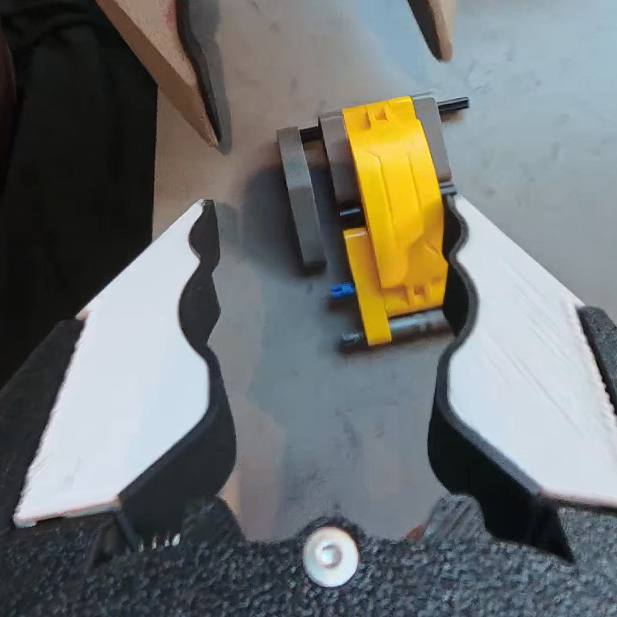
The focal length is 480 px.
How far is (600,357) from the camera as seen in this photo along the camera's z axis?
0.081 meters

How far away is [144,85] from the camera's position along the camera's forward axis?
281mm

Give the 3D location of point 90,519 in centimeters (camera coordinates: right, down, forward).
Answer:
(-2.6, 2.5, 6.4)

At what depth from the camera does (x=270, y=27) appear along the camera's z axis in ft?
0.559

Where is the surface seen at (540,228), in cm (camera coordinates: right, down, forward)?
(8.3, -2.9, 16.4)

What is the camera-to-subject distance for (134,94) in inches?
10.95

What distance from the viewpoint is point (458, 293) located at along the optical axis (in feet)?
0.337

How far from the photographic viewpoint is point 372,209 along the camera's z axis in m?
0.147

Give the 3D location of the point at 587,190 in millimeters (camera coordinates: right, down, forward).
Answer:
(101, -43, 164)

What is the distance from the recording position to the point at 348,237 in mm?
156

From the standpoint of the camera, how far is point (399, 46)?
0.551 ft

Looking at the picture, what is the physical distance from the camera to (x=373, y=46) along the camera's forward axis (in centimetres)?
16.8
